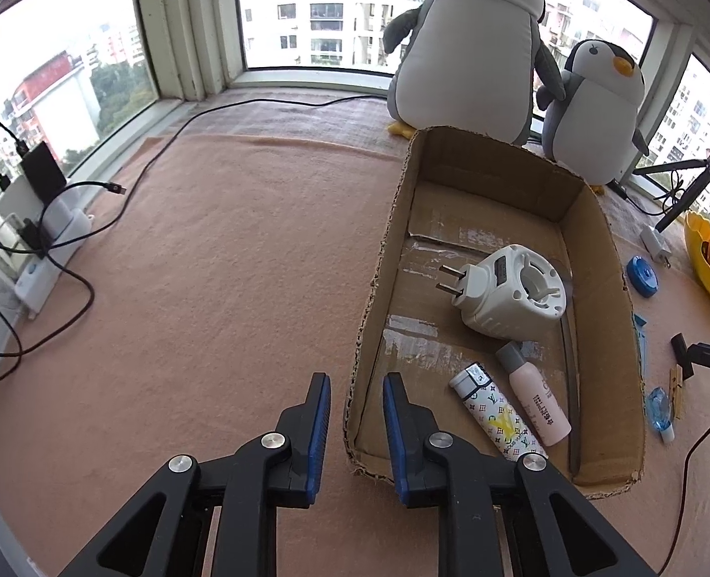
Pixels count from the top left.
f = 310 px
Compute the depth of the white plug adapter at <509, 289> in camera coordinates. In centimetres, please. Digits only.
15.4
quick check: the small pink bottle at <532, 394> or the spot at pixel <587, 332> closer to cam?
small pink bottle at <532, 394>
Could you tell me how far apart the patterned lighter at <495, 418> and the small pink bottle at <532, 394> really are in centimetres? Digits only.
2.7
